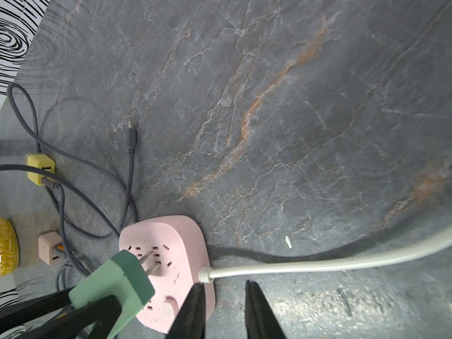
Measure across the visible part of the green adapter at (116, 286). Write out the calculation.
Actual size: about 4.3 cm
Edge pixels: (99, 267), (139, 311)
Apparent size = sqrt((139 - 99)^2 + (311 - 267)^2) = 59 px
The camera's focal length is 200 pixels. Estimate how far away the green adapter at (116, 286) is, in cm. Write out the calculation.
Distance from the camera = focal length * actual size / apparent size = 200 * 4.3 / 59 = 14.6 cm
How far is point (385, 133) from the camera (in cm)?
11.4
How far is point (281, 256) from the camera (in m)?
0.15
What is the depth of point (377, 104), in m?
0.12
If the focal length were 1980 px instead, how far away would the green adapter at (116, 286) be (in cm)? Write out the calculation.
Distance from the camera = focal length * actual size / apparent size = 1980 * 4.3 / 59 = 144.3 cm
